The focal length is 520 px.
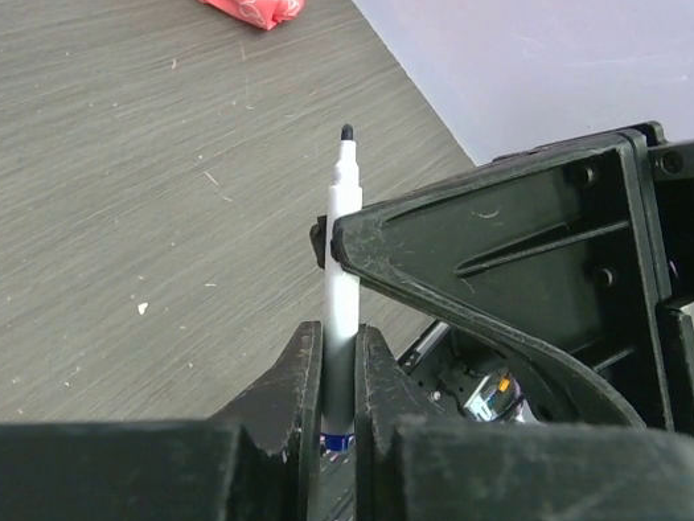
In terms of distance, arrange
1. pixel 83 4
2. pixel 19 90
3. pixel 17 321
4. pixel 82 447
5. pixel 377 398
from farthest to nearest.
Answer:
pixel 83 4 > pixel 19 90 > pixel 17 321 > pixel 377 398 > pixel 82 447

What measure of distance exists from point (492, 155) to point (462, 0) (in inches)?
8.74

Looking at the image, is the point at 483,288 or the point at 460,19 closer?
the point at 483,288

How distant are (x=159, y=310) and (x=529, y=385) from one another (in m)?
0.347

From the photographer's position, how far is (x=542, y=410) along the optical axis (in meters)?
0.182

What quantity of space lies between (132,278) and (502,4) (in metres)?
0.578

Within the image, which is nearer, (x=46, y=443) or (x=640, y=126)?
(x=46, y=443)

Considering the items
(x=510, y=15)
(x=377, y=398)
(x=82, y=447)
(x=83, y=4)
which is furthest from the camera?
(x=510, y=15)

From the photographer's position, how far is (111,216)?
0.452 m

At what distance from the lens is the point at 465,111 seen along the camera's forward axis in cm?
79.3

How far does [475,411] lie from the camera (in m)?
0.580

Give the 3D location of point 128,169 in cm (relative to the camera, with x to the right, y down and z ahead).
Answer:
(-20.1, -8.3, 47.7)

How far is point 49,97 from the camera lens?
1.521 ft

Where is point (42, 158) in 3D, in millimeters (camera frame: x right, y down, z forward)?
(-260, -88, 440)

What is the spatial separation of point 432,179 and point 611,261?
0.566m

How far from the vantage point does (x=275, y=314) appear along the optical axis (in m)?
0.500

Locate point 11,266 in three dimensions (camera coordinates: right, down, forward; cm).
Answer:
(-26.0, 0.5, 39.5)

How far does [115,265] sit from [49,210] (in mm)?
68

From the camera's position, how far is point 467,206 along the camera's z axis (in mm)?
138

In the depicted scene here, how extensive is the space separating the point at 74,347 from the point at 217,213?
0.181m

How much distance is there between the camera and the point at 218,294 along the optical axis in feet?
1.564

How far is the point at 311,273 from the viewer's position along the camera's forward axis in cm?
54.0

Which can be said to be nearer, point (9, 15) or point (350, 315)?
point (350, 315)
